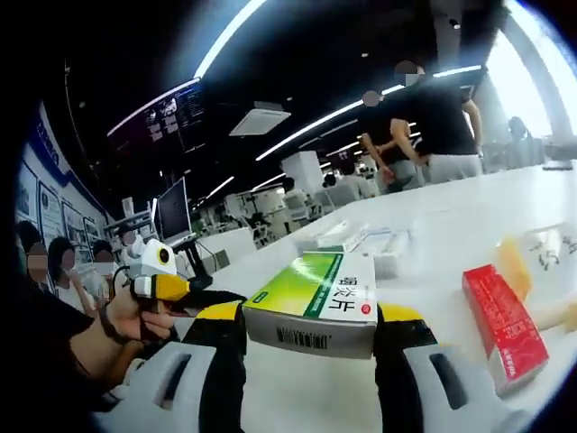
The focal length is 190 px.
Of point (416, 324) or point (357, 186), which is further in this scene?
point (357, 186)

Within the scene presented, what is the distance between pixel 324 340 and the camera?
8.4cm

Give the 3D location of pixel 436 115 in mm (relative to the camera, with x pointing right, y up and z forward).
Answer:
(750, 604, 806)

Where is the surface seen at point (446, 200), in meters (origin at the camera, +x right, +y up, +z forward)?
(0.466, 0.063, 0.519)

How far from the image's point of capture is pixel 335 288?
0.374 ft

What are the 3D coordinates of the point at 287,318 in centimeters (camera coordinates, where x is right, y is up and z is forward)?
(-1.1, -5.1, 8.9)

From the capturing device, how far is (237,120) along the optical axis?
3.09 meters

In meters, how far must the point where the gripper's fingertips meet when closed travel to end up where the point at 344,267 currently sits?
0.03

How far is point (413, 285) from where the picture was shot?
209 millimetres

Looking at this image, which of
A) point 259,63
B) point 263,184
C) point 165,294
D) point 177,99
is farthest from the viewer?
point 263,184

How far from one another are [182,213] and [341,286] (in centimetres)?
78.5

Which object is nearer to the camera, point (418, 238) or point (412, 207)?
point (418, 238)

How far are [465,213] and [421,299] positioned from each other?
32.7 cm

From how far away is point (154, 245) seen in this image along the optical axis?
21.8 centimetres

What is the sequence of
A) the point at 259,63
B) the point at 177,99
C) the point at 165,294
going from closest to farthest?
1. the point at 165,294
2. the point at 177,99
3. the point at 259,63

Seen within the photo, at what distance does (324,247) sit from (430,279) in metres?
0.17

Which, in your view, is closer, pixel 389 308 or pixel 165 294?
pixel 389 308

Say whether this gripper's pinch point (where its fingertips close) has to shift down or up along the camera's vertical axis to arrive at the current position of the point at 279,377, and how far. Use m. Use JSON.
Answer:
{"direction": "down", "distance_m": 0.092}

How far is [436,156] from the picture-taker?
2.949ft

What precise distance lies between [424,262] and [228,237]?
2049 millimetres

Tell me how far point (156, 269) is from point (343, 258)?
0.25 meters

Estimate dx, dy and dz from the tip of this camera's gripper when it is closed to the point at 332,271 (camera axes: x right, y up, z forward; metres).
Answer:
(0.006, 0.017, 0.008)

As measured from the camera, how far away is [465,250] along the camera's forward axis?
0.22 m

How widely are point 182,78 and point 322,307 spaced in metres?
2.66

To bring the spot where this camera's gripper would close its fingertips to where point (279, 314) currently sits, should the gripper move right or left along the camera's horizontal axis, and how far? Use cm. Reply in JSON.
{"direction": "left", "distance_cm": 2.6}

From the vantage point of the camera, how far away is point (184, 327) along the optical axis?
24.7 centimetres

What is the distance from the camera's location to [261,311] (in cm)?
9.4
